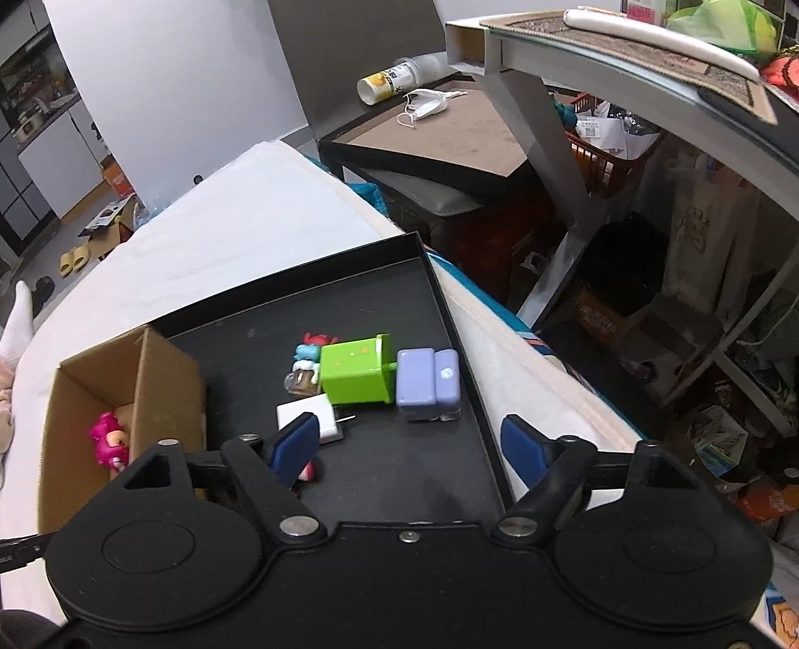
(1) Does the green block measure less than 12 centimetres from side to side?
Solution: Yes.
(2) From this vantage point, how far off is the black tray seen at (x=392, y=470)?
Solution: Roughly 26.8 centimetres.
